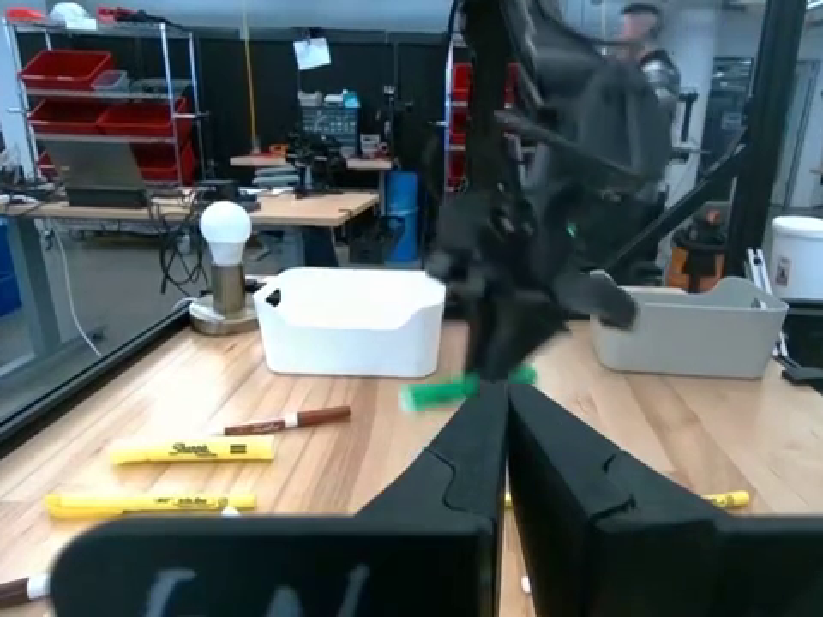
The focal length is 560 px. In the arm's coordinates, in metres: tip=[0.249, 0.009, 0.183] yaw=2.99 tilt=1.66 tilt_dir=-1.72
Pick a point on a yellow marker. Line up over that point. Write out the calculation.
Yellow marker: pixel (218, 448)
Spot straight below the gripper: below the image
Gap right in the image: about -0.191 m
Gap up in the image: about 0.289 m
Image right, in the arm's axes = (cos(yaw), sin(yaw)) = (cos(2.99), sin(2.99)) = (-0.989, 0.151)
Image up, in the arm's axes = (-sin(yaw), cos(yaw)) = (-0.151, -0.989)
Move = gap right * image right + gap up * image up = -0.191 * (-0.989, 0.151) + 0.289 * (-0.151, -0.989) = (0.145, -0.315) m
Goal = tip + move = (0.249, 0.009) + (0.145, -0.315) = (0.394, -0.306) m
Length of the move = sqrt(0.145^2 + (-0.315)^2) = 0.347 m
Lined up to begin with (within 0.02 m)? 0.347 >= 0.02, so no
